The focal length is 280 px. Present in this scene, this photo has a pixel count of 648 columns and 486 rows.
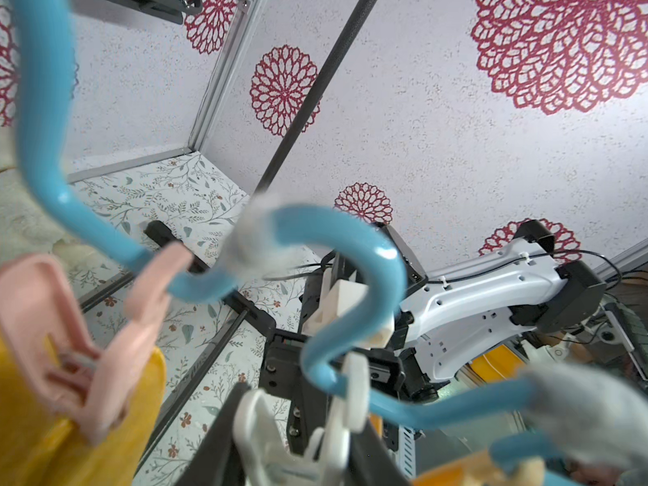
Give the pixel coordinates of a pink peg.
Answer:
[50, 328]

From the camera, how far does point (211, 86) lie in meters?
0.777

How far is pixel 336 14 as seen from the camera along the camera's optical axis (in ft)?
2.186

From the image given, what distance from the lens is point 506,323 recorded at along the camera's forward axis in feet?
1.456

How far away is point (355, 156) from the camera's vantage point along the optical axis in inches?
30.74

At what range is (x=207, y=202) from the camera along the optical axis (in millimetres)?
716

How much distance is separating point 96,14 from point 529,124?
0.866 m

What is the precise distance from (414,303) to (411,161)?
525 millimetres

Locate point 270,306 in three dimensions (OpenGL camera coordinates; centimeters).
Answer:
(-12.2, -13.3, -60.7)

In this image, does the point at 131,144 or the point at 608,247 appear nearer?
the point at 131,144

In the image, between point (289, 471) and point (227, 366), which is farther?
point (227, 366)

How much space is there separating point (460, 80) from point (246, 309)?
0.671 m

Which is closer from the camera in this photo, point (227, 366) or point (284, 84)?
point (227, 366)

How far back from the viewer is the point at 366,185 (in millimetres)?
804

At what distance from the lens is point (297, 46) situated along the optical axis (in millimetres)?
712

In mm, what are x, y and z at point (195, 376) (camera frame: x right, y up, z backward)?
(-196, -188, -400)

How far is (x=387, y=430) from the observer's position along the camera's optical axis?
59.2 centimetres

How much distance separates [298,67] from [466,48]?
1.299 ft
